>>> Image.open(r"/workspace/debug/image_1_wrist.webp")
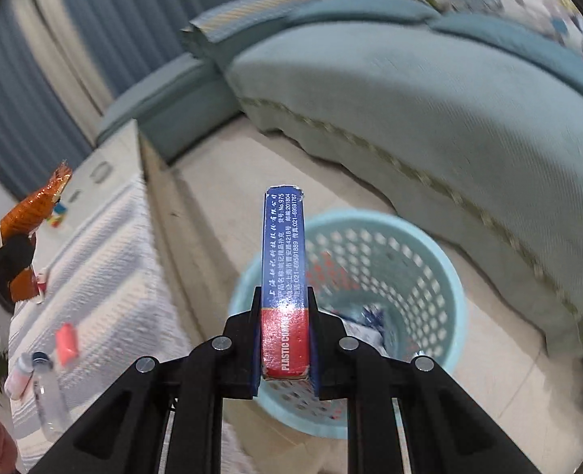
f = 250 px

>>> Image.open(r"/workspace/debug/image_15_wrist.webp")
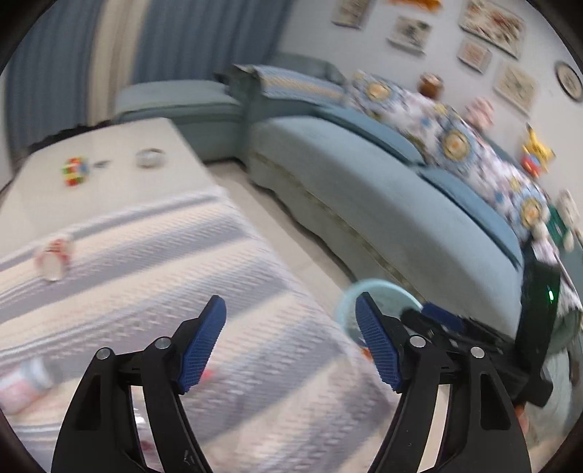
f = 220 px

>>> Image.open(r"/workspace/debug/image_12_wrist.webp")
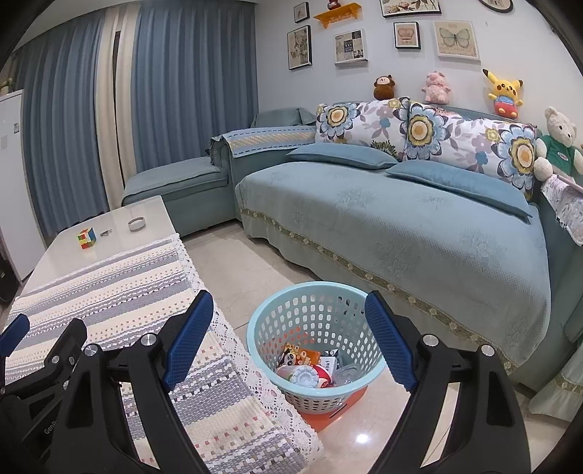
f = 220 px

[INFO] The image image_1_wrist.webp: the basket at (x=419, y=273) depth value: 30.0cm
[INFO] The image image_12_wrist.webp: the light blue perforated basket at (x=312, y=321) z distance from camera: 52.8cm
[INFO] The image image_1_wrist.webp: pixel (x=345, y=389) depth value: 6.5cm
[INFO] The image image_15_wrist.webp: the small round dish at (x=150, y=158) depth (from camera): 46.7cm
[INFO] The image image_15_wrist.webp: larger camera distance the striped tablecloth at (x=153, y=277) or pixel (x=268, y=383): the striped tablecloth at (x=153, y=277)
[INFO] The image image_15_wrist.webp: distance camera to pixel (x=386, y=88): 103.2cm
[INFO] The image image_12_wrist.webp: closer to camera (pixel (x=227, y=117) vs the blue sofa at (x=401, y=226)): the blue sofa at (x=401, y=226)
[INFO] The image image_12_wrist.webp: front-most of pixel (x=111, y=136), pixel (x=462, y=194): pixel (x=462, y=194)
